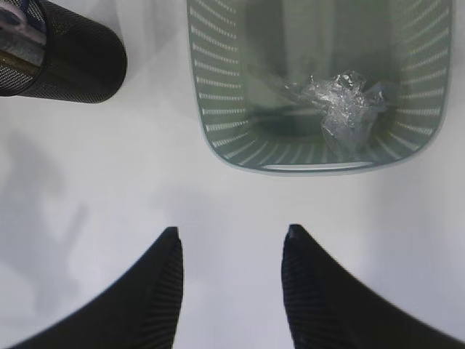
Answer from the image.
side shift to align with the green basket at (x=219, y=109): 0.006 meters left
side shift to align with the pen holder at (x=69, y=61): 0.123 meters left
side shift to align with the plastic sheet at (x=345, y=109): 0.084 meters right
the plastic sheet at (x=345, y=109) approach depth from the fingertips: 0.142 meters
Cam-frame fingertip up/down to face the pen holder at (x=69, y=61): up
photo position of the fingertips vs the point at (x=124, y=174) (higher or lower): lower
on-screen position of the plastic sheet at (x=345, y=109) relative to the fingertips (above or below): above
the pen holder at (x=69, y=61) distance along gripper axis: 0.193 meters
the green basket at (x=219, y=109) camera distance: 0.270 meters
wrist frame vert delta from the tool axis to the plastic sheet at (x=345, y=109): 0.002 meters up
